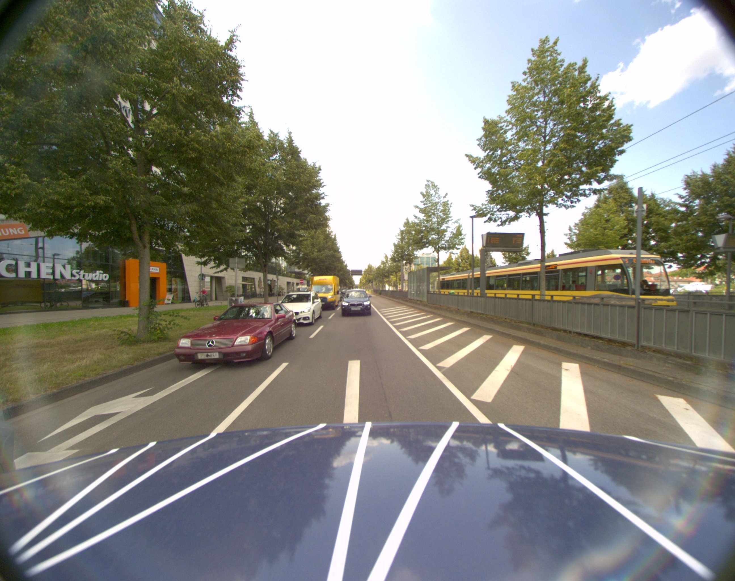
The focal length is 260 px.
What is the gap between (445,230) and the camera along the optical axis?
18879 millimetres

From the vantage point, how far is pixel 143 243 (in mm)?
7151

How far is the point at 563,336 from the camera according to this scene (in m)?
6.67

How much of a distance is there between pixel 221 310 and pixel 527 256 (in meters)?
28.6

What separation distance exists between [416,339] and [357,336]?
2140 mm

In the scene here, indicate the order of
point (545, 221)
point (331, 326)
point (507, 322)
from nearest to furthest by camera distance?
1. point (545, 221)
2. point (507, 322)
3. point (331, 326)

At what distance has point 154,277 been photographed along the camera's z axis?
23706 millimetres

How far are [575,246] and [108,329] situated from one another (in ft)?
92.8

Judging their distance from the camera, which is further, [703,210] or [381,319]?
[703,210]

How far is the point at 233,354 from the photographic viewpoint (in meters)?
5.14

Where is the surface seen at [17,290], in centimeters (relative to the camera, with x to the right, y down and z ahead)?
(-3428, -33, 2515)

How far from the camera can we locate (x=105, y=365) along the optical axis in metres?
5.69

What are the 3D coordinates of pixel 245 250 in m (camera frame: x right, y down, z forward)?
(-8.01, -2.78, 16.75)

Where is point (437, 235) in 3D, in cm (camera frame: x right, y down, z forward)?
(442, -371, 1663)

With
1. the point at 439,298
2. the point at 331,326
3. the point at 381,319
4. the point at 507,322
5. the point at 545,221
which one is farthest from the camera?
the point at 439,298

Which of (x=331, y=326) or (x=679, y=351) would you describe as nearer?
(x=679, y=351)

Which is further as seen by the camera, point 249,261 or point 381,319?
point 249,261

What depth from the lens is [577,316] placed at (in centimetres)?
605

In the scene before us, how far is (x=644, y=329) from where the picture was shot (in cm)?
460

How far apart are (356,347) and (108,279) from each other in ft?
75.4

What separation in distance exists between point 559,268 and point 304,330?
48.4ft

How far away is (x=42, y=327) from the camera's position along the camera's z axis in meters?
10.5

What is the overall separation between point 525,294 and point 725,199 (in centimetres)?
1523
